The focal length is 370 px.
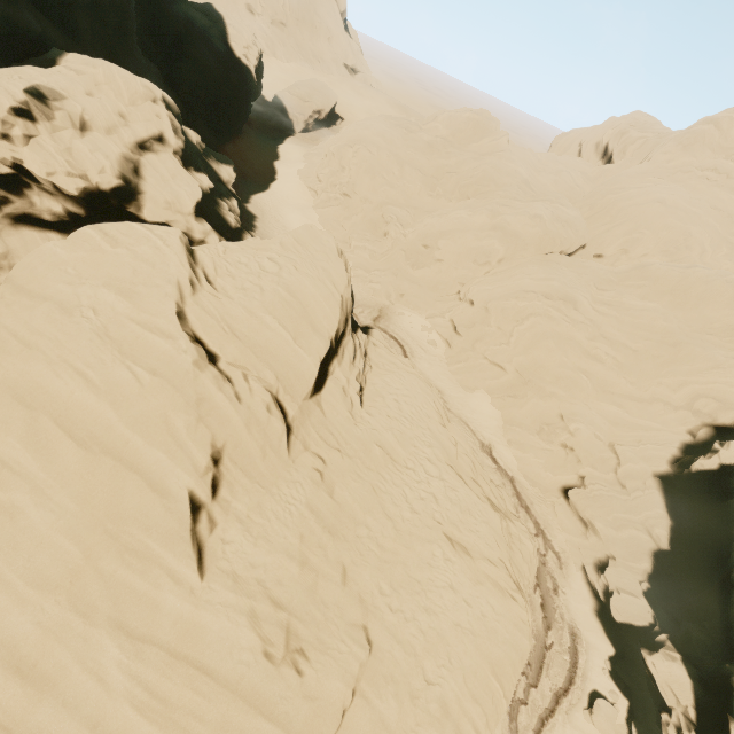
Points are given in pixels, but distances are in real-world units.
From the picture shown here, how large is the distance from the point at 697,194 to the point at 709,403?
21.3 meters

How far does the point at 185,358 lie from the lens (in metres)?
10.6

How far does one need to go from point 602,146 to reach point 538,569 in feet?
158

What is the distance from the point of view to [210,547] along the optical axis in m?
9.90

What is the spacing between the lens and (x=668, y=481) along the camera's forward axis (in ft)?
71.9

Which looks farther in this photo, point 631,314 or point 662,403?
point 631,314

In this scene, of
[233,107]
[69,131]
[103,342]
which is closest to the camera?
[103,342]

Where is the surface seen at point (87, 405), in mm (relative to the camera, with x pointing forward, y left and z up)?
(10023, 7627, -1049)

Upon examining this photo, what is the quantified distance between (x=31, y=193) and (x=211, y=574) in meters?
24.6

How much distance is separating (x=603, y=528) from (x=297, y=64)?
88.4 metres

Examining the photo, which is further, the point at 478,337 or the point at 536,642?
the point at 478,337

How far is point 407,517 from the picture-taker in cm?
1452

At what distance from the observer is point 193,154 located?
1192 inches

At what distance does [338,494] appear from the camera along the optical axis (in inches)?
526

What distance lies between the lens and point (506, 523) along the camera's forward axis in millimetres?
17422

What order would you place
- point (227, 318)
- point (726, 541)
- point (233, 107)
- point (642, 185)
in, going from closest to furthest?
1. point (227, 318)
2. point (726, 541)
3. point (642, 185)
4. point (233, 107)

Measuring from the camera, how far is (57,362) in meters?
10.1

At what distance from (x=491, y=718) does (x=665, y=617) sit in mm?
13526

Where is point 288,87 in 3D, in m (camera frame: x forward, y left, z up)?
(59.34, 12.70, 45.16)

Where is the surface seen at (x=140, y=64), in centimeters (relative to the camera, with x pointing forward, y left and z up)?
(3606, 2226, 2970)

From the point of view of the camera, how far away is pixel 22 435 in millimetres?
9695

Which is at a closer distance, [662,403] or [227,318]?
[227,318]

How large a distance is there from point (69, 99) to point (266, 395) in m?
22.7
